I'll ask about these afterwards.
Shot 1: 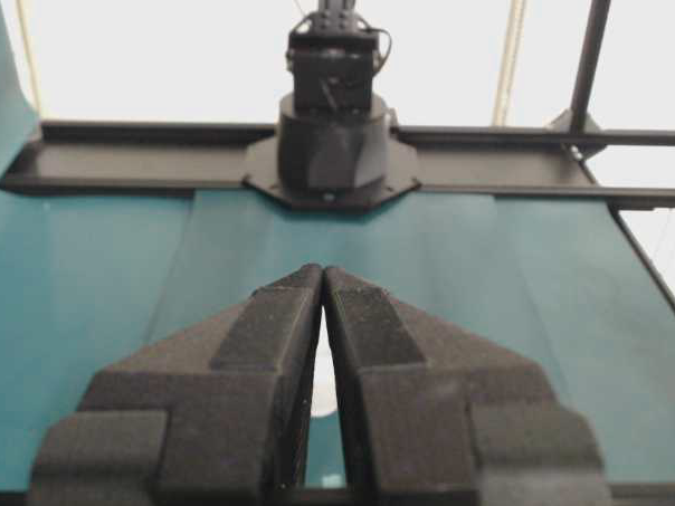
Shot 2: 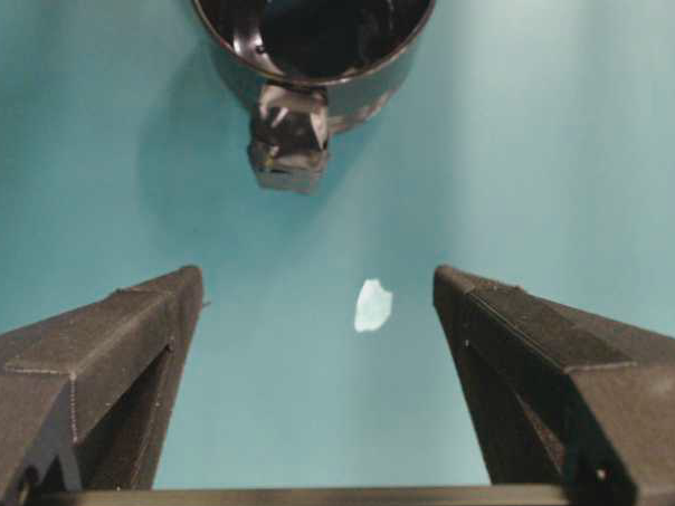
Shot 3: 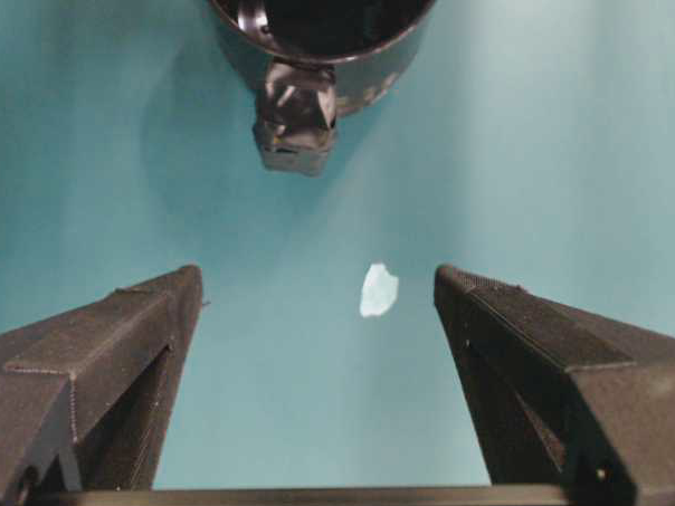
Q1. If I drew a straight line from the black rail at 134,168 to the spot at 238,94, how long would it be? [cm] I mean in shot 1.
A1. 33.7 centimetres.

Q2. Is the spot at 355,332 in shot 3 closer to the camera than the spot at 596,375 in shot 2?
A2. No.

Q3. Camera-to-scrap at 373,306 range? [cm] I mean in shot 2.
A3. 25.3 centimetres.

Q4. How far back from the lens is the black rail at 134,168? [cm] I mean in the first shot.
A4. 78.2 centimetres.

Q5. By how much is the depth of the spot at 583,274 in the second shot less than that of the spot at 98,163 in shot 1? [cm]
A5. 53.4 centimetres.

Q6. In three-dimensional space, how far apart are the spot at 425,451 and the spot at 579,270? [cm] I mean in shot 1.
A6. 58.4 centimetres.

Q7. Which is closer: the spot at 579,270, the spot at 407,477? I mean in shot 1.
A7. The spot at 407,477.

